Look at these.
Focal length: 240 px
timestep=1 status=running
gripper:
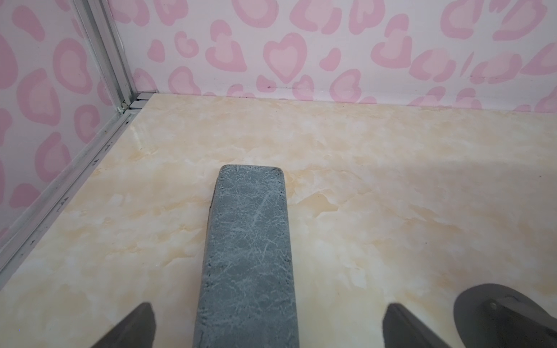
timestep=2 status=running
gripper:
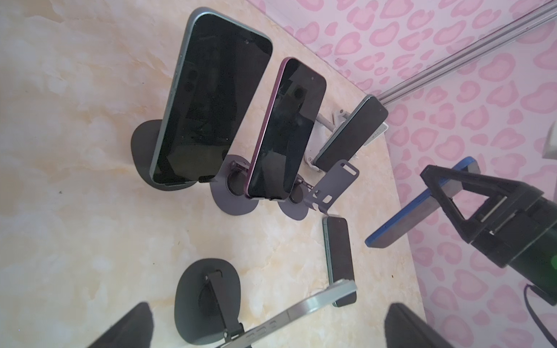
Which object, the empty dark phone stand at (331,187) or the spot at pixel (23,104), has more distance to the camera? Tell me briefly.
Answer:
That would be the empty dark phone stand at (331,187).
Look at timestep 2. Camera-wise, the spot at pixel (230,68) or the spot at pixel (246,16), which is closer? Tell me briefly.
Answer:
the spot at pixel (230,68)
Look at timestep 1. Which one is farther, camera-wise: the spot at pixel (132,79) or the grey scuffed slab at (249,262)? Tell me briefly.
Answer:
The spot at pixel (132,79) lies farther out.
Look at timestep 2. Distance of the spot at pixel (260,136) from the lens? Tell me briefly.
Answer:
Maybe 10.2 in.
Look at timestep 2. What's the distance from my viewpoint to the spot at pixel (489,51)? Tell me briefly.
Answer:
That's 27.8 in.
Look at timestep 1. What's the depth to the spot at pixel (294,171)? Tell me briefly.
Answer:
Its depth is about 11.7 in.
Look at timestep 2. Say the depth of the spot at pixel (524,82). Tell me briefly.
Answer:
The depth is 25.5 in.
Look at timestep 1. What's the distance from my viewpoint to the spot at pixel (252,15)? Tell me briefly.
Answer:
Roughly 14.9 in.
